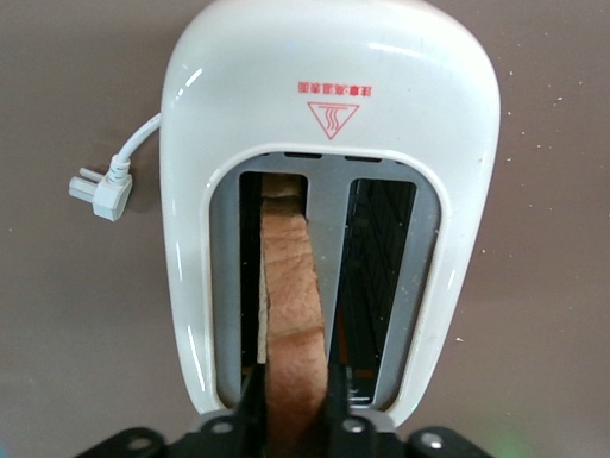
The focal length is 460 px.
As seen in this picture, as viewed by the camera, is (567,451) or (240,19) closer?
(240,19)

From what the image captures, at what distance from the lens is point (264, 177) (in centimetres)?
17.8

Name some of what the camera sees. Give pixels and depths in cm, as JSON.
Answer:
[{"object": "slice", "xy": [294, 306], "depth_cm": 14.2}]

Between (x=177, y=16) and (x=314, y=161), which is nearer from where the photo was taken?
(x=314, y=161)

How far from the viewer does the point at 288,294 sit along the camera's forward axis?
145 millimetres

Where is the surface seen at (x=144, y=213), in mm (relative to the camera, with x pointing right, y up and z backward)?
(-122, 12, -355)

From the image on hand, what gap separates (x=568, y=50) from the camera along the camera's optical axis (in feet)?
0.96

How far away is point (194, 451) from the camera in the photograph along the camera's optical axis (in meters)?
0.11

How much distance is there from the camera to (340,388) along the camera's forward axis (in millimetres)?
142

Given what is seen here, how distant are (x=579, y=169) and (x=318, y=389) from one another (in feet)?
1.01

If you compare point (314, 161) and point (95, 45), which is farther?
point (95, 45)

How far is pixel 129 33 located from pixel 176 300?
186 mm

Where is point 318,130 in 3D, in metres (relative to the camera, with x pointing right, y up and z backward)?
(0.004, 0.033, -0.152)

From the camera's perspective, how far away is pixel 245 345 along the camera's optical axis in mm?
220

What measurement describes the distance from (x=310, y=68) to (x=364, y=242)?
0.08 metres

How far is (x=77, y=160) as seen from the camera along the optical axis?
332 mm

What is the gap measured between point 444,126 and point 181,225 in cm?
10.1

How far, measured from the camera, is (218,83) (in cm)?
14.5
